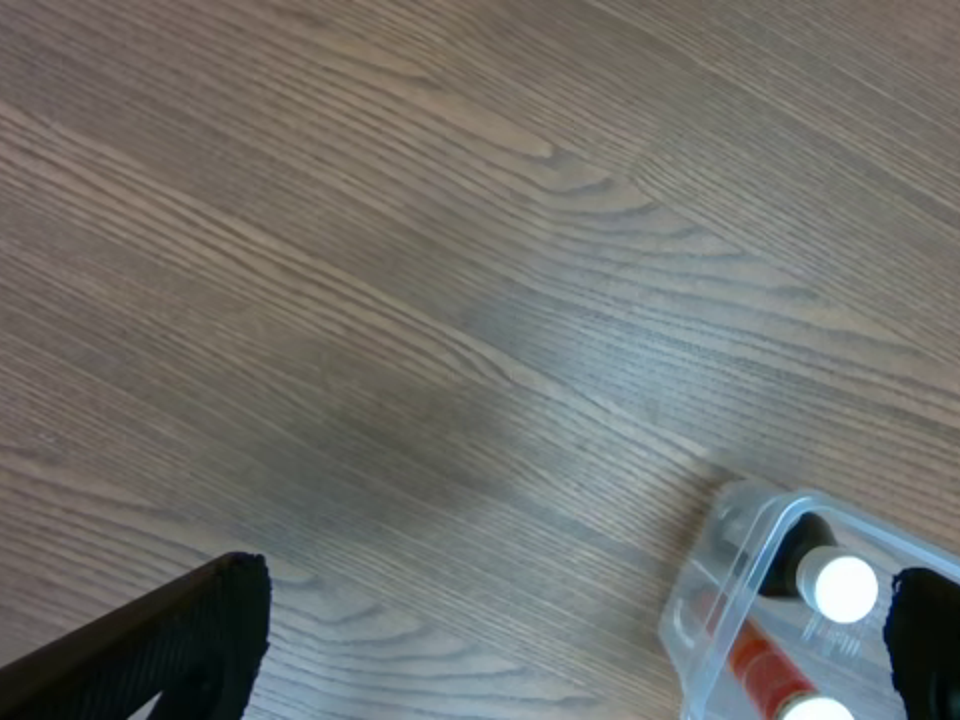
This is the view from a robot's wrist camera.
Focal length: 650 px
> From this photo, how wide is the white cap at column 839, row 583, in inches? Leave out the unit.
1.4
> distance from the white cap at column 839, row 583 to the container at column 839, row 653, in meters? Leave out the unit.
0.160
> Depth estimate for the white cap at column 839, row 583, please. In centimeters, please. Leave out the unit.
28.5
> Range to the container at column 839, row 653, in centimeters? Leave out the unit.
41.0
